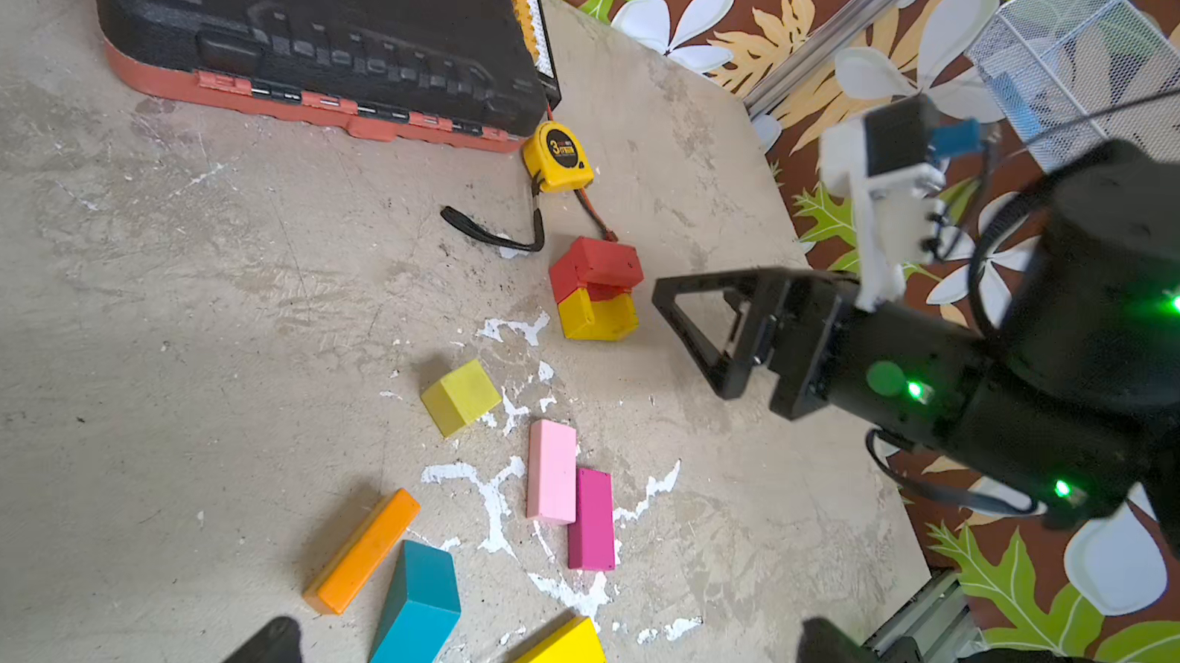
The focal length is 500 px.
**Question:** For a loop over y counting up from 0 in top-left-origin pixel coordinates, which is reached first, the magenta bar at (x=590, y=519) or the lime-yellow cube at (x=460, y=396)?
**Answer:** the lime-yellow cube

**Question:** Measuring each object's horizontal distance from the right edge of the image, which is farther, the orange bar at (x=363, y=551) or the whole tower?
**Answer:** the orange bar

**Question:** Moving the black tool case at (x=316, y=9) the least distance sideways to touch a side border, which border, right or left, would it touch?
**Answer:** left

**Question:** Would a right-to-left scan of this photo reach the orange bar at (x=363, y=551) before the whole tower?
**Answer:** no

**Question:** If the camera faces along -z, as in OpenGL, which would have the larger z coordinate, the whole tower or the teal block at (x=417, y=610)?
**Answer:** the teal block

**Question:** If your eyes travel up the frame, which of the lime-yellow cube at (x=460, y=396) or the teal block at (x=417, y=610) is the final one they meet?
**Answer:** the lime-yellow cube

